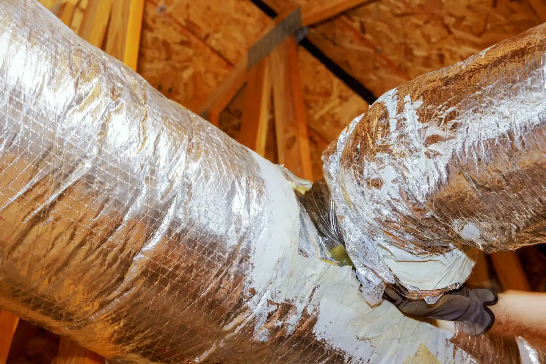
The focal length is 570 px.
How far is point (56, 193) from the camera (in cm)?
88.5
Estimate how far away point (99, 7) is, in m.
1.244
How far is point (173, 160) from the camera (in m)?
0.959
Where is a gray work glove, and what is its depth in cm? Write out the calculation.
Position in the image: (450, 307)
Edges: (383, 297), (492, 313)
Apparent size = √((492 − 383)² + (313 − 297)²) = 110 px
Physical size ≈ 21.4 cm
Depth = focal length × physical size / apparent size = 570 × 21.4 / 110 = 110.9 cm
